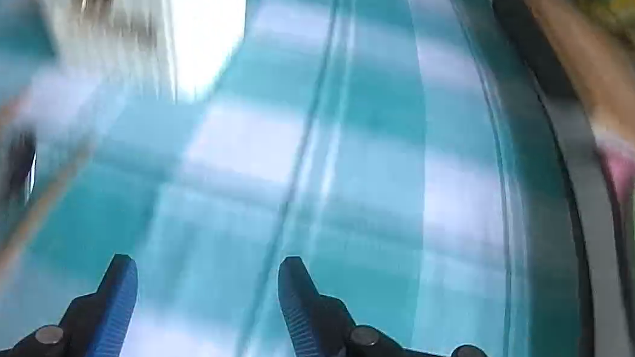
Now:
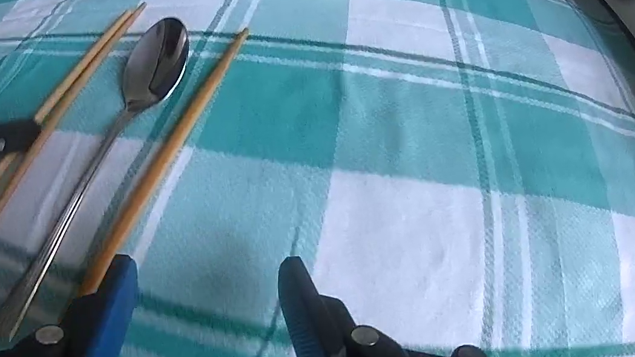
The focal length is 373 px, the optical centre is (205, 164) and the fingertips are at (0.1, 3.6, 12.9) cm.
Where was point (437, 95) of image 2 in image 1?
[242, 226]
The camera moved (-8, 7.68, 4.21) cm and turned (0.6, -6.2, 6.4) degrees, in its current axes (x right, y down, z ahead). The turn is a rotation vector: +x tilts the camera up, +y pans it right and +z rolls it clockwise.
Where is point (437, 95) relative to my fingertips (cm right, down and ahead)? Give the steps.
Match in image 1: (242, 226)
Lens distortion: too large to triangulate
Depth: about 18.0 cm
Right of the camera: about 13.2 cm
Down from the camera: about -4.0 cm
Offset = (right, down, depth) - fingertips = (13.2, -4.0, 18.0) - (0.1, 3.6, 12.9) = (13.1, -7.6, 5.1) cm
Would closing now pinch that exact spot? no
